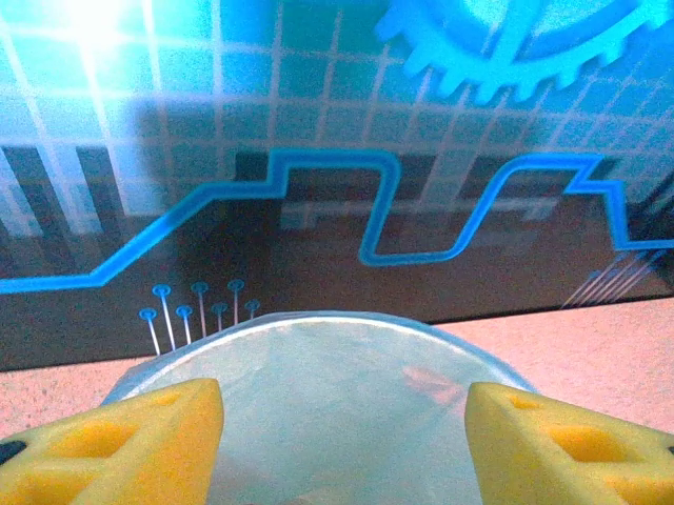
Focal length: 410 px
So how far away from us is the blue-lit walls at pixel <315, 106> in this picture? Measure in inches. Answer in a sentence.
Seen from the camera, the blue-lit walls at pixel <315, 106> lies at a depth of 11.8 inches.
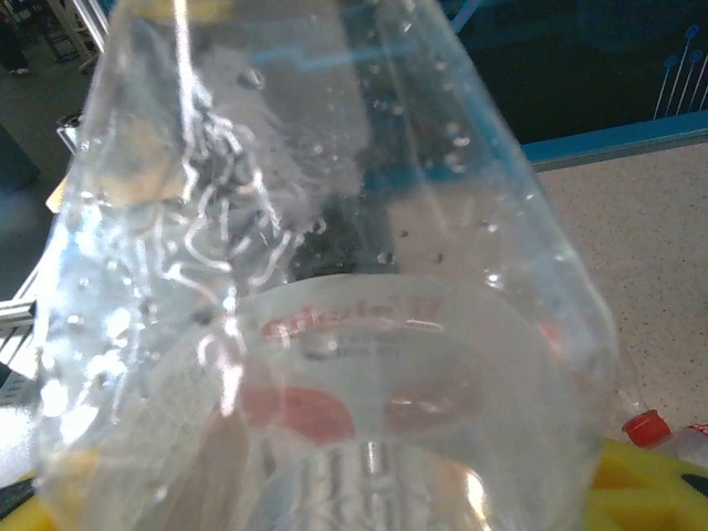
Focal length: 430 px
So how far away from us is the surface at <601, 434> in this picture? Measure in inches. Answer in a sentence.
Seen from the camera, the surface at <601, 434> lies at a depth of 14.9 inches.
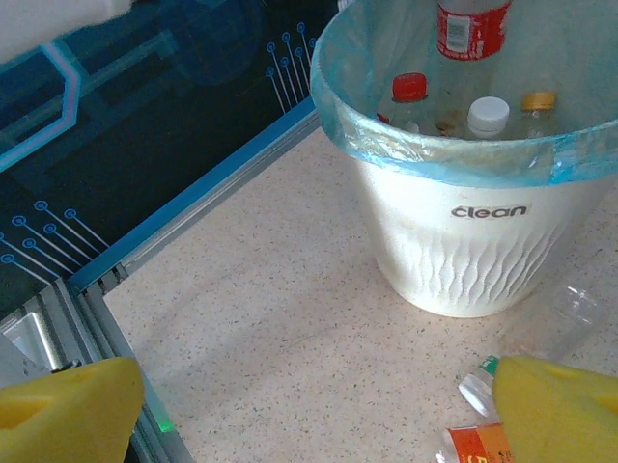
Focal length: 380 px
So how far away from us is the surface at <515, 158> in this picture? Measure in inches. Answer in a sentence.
Seen from the camera, the surface at <515, 158> lies at a depth of 8.3 inches.
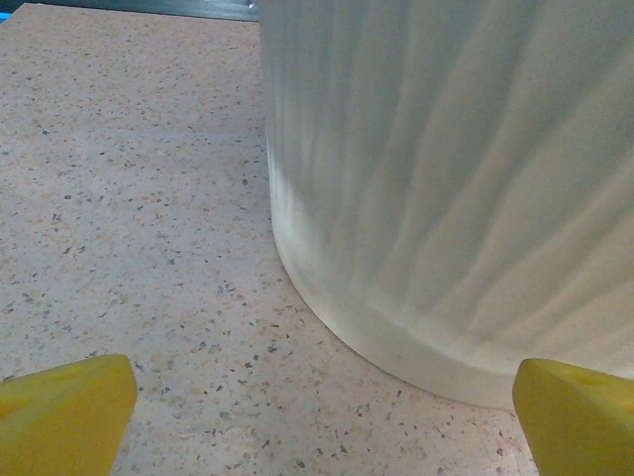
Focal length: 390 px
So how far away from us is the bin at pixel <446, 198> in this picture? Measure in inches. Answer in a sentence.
Seen from the camera, the bin at pixel <446, 198> lies at a depth of 3.3 inches.
